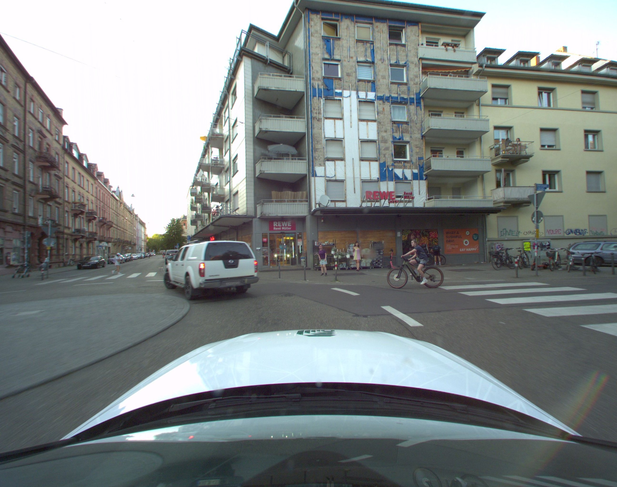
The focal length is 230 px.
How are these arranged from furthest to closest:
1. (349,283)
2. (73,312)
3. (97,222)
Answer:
1. (97,222)
2. (349,283)
3. (73,312)

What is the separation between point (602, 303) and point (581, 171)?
20.0 m

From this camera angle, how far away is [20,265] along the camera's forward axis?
20961mm

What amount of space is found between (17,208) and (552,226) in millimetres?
45412

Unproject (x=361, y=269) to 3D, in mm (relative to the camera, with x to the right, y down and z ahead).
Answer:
(2932, 1618, 13890)

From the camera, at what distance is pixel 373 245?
50.1 feet

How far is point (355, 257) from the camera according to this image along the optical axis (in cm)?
1355

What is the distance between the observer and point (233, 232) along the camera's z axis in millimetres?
20000

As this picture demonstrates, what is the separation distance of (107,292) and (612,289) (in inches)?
660

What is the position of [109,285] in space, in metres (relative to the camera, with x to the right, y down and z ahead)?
(-9.65, 2.03, 10.95)

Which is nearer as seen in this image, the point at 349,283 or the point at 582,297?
the point at 582,297

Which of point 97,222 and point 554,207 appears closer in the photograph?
point 554,207

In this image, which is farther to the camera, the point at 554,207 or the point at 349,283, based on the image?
the point at 554,207

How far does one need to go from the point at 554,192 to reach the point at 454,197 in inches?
289

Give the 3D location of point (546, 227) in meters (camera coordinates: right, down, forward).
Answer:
(17.62, -1.09, 17.38)

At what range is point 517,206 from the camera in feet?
55.4

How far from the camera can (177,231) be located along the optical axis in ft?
242

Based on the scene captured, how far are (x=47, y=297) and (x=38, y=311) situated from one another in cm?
348

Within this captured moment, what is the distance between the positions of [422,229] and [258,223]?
443 inches

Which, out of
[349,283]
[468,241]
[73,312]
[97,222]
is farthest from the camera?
[97,222]

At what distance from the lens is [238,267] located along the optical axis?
6.79 meters

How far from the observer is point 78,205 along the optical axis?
34.4 meters

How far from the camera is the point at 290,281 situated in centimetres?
1022
